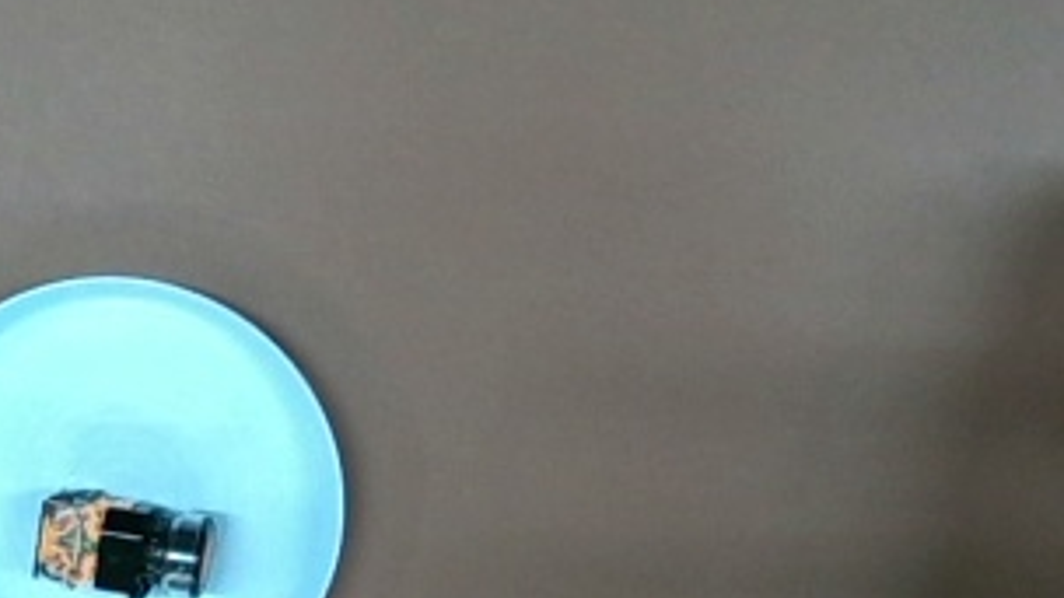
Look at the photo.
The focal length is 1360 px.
Input: Determine whether the tiny black orange-banded switch is narrower than 6 cm.
Output: Yep.
Input: The blue plate is how far from the camera?
Output: 55.7 cm.
Input: Now find how far the blue plate at (124, 386) is from the tiny black orange-banded switch at (110, 543).
Output: 6.6 cm.
